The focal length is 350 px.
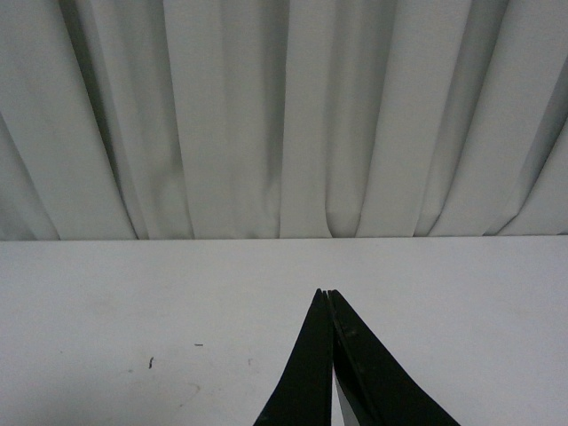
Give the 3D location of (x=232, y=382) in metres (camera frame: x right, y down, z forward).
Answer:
(-0.056, 0.180, 0.382)

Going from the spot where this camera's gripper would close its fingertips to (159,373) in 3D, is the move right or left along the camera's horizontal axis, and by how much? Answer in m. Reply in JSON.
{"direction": "left", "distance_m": 0.148}

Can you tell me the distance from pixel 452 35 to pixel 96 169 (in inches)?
19.81

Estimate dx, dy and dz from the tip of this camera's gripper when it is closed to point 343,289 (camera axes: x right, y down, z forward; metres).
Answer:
(0.077, 0.081, 0.405)

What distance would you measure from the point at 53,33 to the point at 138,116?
12.6 cm

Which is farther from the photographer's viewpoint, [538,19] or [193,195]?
[193,195]

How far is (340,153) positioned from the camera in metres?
0.508

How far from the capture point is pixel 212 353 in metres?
0.416

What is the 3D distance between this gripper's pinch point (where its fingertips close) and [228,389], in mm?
326

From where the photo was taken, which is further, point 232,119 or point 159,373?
point 232,119

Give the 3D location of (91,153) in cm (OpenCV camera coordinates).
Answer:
(-27.6, -9.2, 50.3)

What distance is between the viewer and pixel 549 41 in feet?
1.282

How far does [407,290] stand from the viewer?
50.3cm

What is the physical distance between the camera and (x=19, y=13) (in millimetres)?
397

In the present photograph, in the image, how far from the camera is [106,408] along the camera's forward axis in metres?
0.361

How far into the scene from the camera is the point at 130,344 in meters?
0.430

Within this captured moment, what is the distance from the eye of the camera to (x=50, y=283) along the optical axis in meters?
0.527

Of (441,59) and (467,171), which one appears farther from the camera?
(467,171)

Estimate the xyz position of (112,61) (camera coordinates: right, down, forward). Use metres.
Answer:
(-0.210, -0.190, 0.428)

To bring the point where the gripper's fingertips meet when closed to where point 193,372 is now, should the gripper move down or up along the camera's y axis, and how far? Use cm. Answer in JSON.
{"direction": "down", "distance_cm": 15.2}

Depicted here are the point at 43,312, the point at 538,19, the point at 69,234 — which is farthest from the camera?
the point at 69,234

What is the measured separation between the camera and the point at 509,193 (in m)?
0.524

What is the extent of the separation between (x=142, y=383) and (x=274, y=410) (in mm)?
388

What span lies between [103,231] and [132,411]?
0.341 m

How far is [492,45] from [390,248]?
0.316m

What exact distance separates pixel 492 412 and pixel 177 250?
477 mm

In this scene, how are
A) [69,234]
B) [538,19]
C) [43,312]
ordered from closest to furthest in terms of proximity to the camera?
[538,19] → [43,312] → [69,234]
